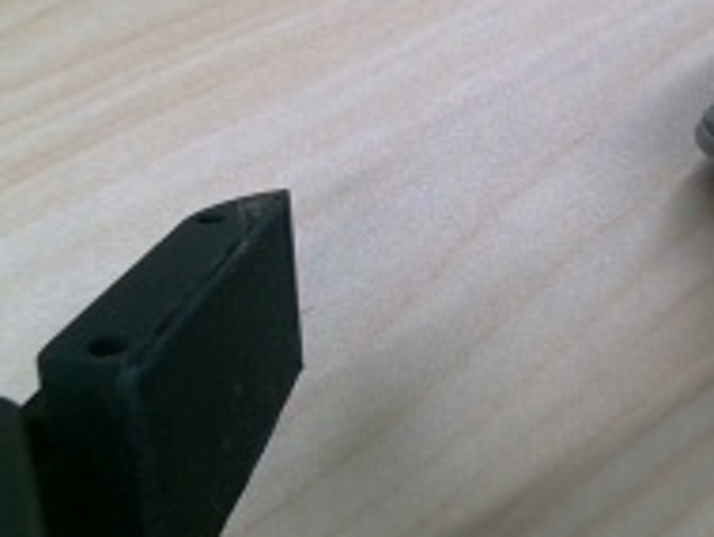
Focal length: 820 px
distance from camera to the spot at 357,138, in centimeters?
14 cm
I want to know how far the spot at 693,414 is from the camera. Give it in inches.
5 in
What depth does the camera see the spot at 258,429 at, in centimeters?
9 cm
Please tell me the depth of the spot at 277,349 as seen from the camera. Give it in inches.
4 in
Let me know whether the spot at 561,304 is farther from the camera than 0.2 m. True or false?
false
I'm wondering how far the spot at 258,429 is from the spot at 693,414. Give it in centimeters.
6 cm
